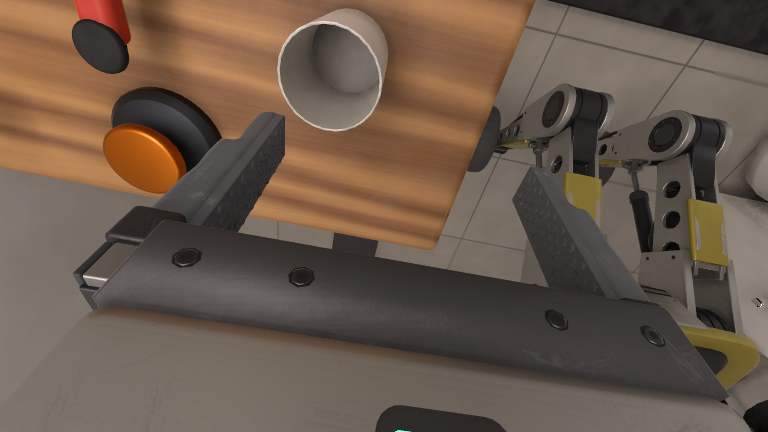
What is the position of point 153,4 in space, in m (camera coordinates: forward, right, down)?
(0.265, -0.188, -0.173)

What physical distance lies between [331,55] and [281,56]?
85 mm

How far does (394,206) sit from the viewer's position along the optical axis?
1.220 feet

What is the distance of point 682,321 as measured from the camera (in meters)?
0.474

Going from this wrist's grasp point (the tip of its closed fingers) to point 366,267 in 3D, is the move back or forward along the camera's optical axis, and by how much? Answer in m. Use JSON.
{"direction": "back", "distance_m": 0.085}

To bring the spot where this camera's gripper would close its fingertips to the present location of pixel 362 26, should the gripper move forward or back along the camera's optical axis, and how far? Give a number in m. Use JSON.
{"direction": "forward", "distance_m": 0.065}

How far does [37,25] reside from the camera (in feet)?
0.922

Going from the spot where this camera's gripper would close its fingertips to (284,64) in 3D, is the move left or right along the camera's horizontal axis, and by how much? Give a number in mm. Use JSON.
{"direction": "left", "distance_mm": 76}

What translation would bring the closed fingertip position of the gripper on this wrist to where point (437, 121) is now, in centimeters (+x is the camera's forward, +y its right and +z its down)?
(15.8, 4.0, -6.4)

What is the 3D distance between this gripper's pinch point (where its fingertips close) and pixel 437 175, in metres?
0.200

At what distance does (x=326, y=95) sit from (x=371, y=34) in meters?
0.070

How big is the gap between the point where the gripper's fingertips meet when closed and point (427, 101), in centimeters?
17.0

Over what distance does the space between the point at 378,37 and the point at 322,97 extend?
0.064 m

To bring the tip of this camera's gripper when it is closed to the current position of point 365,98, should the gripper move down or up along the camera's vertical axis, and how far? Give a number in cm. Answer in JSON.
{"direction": "up", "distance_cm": 7.1}

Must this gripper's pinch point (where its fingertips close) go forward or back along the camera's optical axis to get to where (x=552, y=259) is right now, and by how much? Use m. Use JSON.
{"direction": "back", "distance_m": 0.032}

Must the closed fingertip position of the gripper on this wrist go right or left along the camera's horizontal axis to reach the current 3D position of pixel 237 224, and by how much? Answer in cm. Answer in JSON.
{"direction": "left", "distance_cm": 5.8}

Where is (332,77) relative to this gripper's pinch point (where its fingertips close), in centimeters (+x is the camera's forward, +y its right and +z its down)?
(13.7, -5.6, -9.7)

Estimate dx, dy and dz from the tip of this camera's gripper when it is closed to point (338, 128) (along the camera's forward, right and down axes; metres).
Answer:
(0.081, -0.043, -0.036)

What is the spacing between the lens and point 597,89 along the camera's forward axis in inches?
39.68

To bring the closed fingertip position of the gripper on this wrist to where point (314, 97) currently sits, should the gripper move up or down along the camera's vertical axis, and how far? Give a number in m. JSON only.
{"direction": "up", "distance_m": 0.068}
